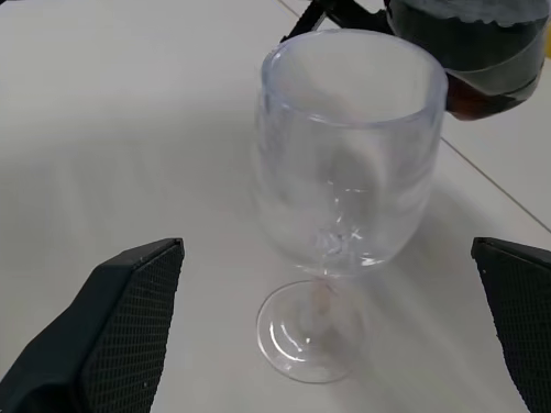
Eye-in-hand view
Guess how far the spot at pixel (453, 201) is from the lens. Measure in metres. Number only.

0.337

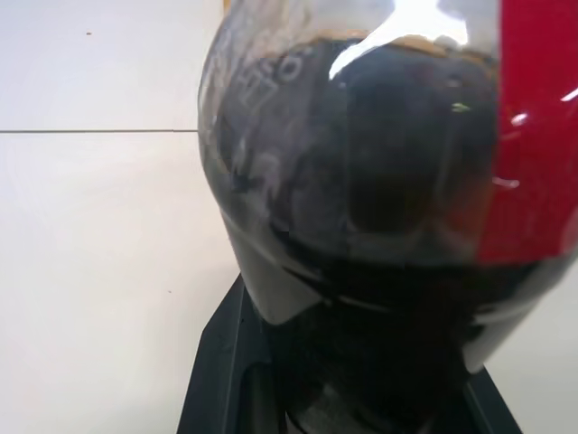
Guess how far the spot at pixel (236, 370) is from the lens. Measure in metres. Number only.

0.061

